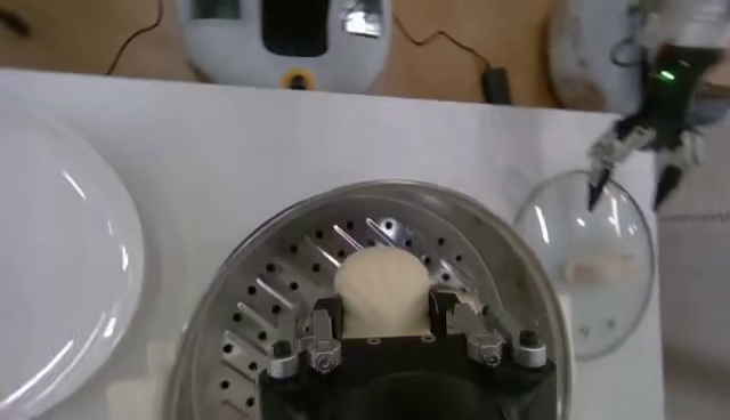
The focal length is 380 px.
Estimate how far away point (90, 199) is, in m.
0.380
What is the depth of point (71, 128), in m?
0.381
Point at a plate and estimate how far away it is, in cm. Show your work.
Position in the image: (56, 285)
Endpoints: (72, 130), (72, 393)
Apparent size = 393 - 130 = 263 px
True size: about 25.9 cm
Depth = focal length * true size / apparent size = 380 * 25.9 / 263 = 37.4 cm
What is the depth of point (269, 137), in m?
0.449
